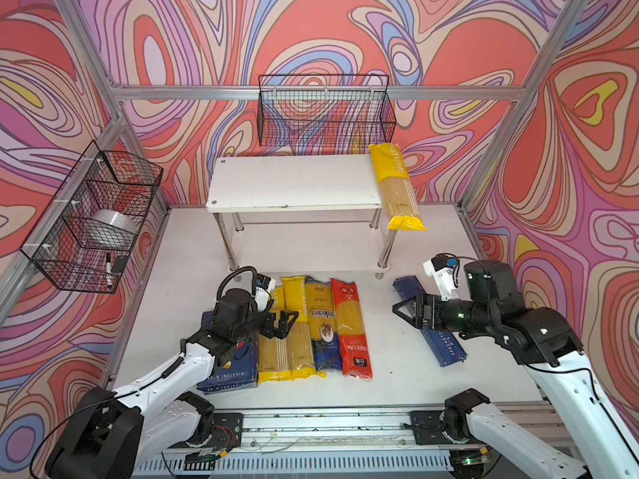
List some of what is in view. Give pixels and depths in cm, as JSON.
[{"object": "silver tape roll", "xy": [110, 221], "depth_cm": 74.8}, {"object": "blue Ankara spaghetti bag", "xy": [324, 314], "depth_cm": 91.3}, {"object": "white two-tier shelf", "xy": [337, 182], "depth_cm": 80.2}, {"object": "blue Barilla rigatoni box", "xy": [240, 370], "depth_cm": 77.3}]
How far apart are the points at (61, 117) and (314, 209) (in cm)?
63.5
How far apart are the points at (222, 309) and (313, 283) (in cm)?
38.2
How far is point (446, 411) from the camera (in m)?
0.678
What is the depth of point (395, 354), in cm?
86.7
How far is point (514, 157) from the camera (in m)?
1.024
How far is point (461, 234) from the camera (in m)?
1.171
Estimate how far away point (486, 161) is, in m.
1.114
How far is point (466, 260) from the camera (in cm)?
108.3
